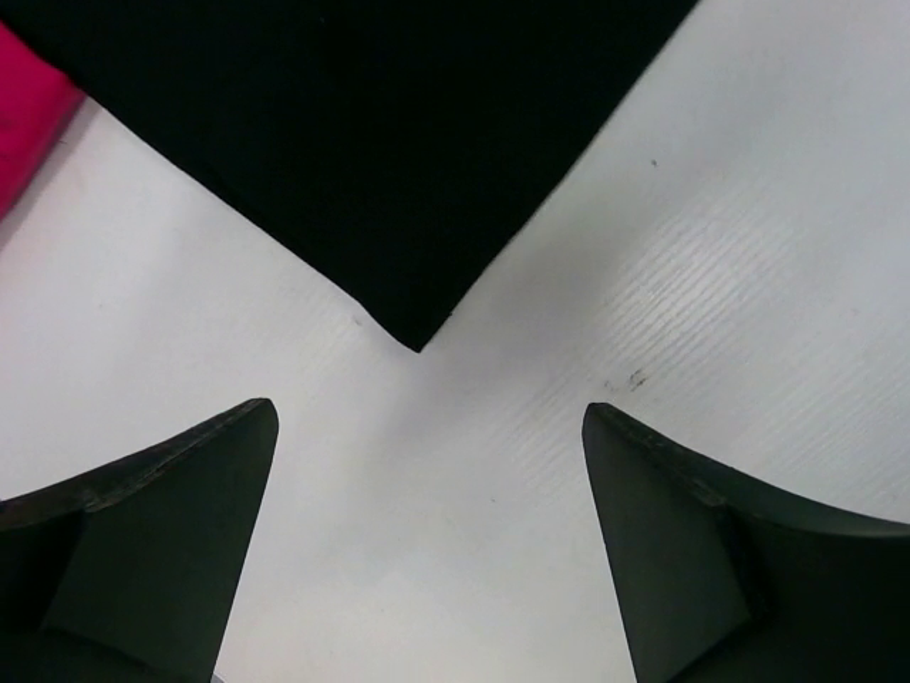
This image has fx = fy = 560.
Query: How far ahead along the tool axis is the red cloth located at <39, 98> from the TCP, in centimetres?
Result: 13.0
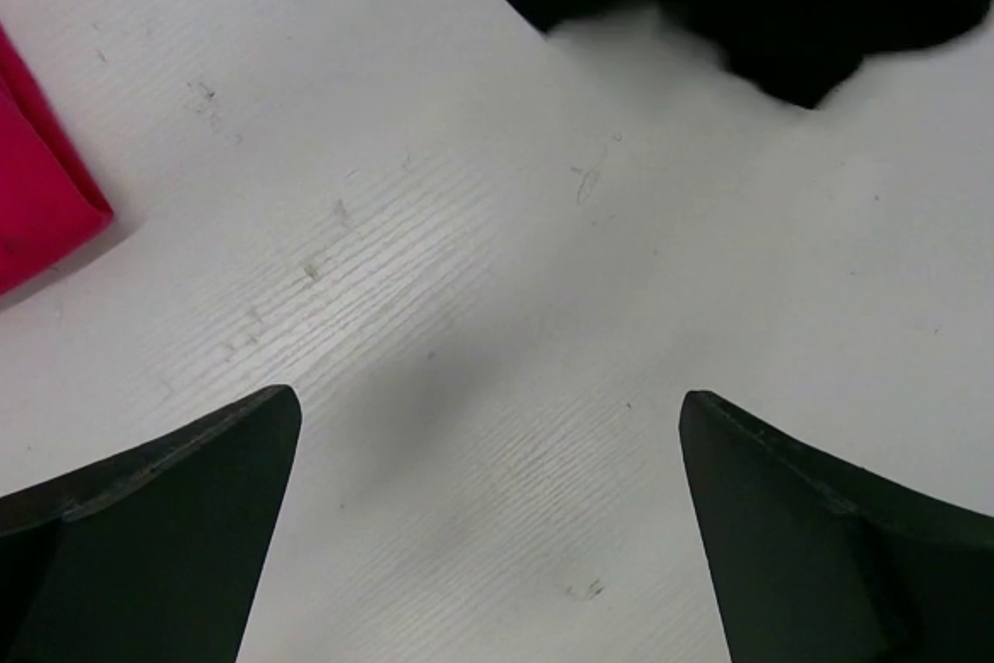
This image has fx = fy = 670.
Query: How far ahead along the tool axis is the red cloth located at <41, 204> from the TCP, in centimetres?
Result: 10.4
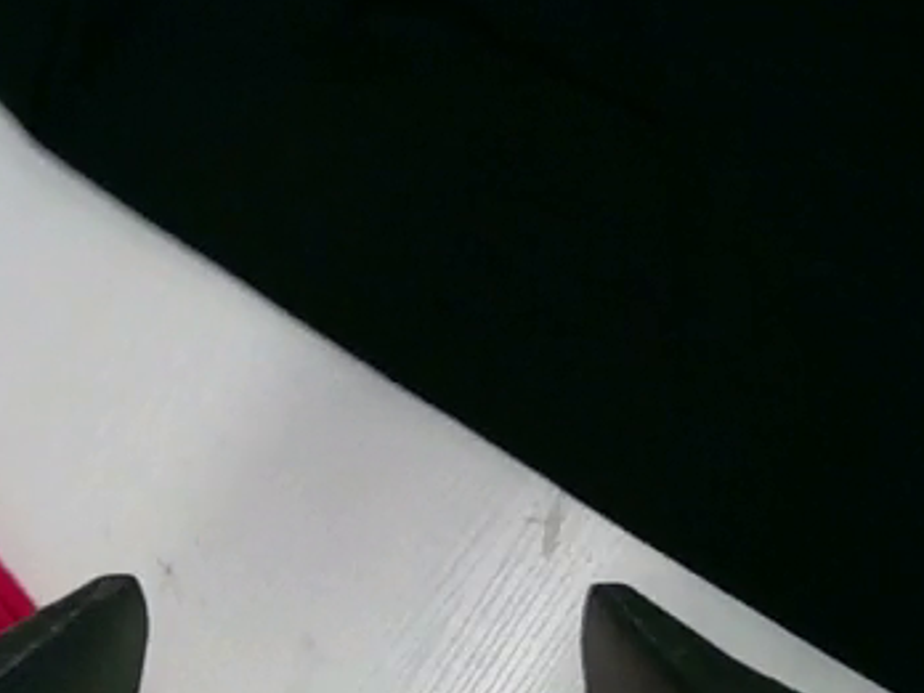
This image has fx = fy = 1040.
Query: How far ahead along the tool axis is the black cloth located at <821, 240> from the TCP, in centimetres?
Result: 24.5
